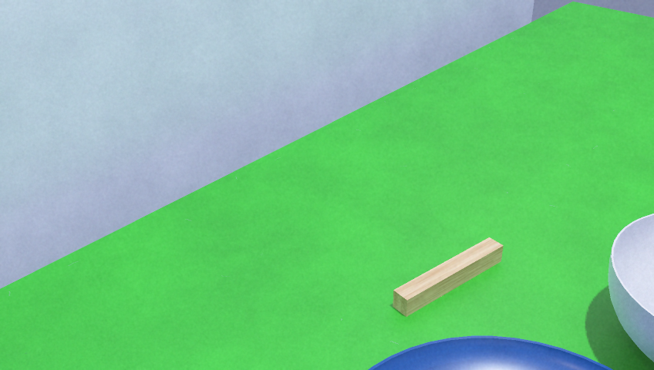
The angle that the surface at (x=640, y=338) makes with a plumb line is 19 degrees.
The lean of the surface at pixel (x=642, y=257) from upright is 24 degrees.
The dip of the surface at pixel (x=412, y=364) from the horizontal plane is 36 degrees.
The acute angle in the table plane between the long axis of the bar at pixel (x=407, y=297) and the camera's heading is 53 degrees.
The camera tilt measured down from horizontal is 31 degrees.
